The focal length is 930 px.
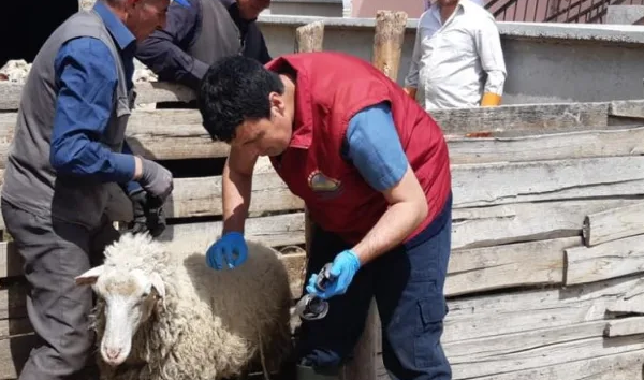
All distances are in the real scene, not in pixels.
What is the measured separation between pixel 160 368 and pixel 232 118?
133 centimetres

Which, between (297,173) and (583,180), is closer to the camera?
(297,173)

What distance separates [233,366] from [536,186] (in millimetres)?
1834

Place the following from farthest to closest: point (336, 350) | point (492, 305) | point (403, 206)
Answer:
point (492, 305) > point (336, 350) > point (403, 206)

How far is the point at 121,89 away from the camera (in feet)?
12.3

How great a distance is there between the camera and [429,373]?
385cm

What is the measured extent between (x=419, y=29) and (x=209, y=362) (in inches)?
138

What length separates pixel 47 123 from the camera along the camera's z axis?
3729 millimetres

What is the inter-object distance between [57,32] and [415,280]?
69.4 inches

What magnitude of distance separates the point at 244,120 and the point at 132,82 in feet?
3.29

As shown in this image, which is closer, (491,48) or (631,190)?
(631,190)

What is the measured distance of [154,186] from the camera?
13.1 ft

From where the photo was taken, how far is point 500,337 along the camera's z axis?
495 centimetres

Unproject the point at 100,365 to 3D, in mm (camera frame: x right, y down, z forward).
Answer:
(-982, 779, 4030)

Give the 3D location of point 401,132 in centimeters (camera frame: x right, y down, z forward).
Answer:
(30, -22, 358)

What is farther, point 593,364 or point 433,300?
point 593,364

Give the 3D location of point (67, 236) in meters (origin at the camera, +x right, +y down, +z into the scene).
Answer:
(-1.08, 0.20, 3.85)

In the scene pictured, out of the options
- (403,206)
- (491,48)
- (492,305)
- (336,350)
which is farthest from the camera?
(491,48)

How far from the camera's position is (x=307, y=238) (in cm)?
475

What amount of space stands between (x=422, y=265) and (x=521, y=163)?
1364mm

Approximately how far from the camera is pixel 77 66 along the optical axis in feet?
11.6

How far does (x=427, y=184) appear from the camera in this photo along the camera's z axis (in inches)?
145

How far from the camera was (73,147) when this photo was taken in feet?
11.4
